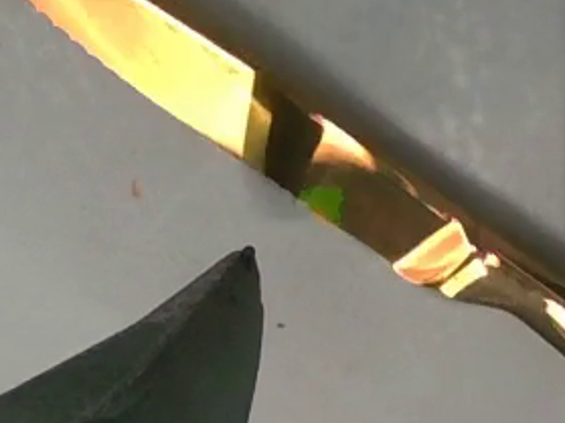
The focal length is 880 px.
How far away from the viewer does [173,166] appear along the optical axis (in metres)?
0.156

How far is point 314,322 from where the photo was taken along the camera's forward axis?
0.183 meters

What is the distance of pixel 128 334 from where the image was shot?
110mm

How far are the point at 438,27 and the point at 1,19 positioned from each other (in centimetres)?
6.7

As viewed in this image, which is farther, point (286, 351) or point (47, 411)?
point (286, 351)

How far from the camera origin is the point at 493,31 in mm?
116

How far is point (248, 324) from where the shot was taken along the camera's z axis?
14.1 centimetres

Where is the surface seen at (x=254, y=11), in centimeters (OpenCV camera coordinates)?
(-0.4, -2.8, 12.4)

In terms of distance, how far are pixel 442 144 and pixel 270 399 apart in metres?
0.100

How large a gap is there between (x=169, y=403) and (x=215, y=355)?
21 mm

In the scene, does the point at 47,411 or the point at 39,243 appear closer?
the point at 47,411

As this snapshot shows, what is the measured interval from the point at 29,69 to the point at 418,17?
0.065 m

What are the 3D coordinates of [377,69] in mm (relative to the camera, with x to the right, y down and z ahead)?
(14, -21, 126)

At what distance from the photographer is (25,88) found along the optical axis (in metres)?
0.150

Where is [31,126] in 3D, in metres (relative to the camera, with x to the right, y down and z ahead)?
(-0.042, -0.015, 0.157)

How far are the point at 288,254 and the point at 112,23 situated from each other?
5.6cm

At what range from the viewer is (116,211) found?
16.9 centimetres

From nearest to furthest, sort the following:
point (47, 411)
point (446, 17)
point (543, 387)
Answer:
point (47, 411) → point (446, 17) → point (543, 387)

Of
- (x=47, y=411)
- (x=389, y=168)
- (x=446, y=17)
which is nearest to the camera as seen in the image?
(x=47, y=411)

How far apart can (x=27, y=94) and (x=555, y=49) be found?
0.086 metres

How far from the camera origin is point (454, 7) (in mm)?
115

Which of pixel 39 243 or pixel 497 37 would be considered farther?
pixel 39 243

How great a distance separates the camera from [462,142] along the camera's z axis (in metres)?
0.133
